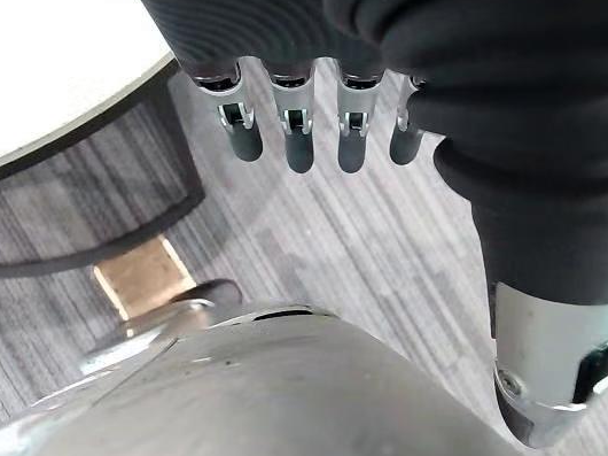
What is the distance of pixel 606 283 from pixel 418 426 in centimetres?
9.5

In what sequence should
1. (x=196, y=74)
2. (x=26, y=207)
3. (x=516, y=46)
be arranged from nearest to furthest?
(x=516, y=46) < (x=196, y=74) < (x=26, y=207)

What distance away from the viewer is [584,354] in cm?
7.2

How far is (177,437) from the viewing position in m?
0.125

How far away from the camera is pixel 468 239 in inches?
25.72

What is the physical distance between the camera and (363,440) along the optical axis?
0.118 metres

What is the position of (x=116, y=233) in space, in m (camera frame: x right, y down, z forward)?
(-0.287, 0.011, 0.564)

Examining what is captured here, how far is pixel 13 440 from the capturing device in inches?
6.60

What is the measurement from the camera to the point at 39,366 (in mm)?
573

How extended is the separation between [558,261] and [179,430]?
0.134m

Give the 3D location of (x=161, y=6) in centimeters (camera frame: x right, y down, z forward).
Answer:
(-3.2, -5.0, 8.6)

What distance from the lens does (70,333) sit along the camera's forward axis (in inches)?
22.84

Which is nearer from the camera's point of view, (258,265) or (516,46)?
(516,46)

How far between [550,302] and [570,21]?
0.167 ft

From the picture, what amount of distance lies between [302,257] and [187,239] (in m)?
0.187

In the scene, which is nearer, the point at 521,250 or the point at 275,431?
the point at 521,250

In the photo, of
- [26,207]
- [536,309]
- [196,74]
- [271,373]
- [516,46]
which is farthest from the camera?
[26,207]

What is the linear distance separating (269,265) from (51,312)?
1.143 ft

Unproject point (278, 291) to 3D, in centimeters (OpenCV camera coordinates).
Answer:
(-4.3, 10.8, 58.6)

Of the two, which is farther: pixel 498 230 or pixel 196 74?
pixel 196 74

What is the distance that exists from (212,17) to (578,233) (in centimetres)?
8.8

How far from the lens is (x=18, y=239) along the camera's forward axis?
54.9 centimetres

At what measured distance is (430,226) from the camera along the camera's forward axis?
64.5 cm
